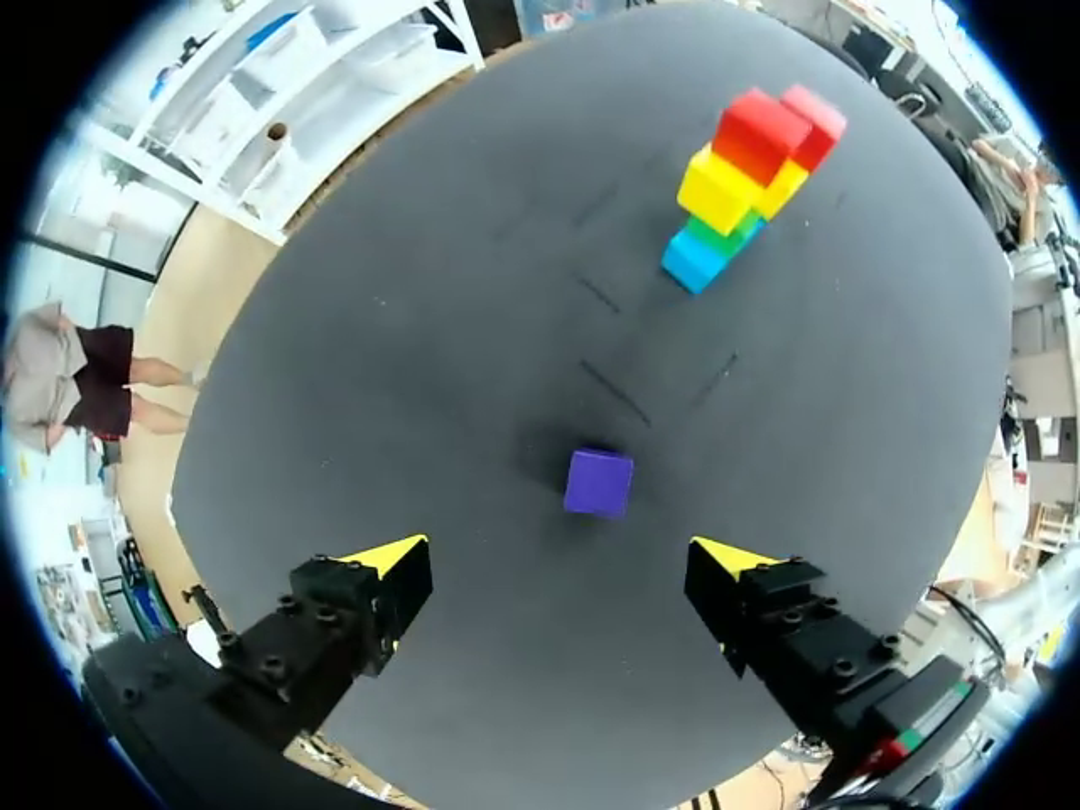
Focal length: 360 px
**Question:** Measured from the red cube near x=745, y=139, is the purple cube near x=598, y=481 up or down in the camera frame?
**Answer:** Down.

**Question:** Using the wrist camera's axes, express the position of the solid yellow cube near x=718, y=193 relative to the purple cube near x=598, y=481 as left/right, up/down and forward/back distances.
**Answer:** Right: 48 millimetres, then up: 127 millimetres, then back: 52 millimetres.

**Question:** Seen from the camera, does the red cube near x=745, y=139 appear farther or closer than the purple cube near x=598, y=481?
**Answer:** Closer.

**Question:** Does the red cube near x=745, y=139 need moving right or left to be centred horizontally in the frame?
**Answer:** Left.

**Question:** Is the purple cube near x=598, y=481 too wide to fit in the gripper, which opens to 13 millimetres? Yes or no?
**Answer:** Yes.

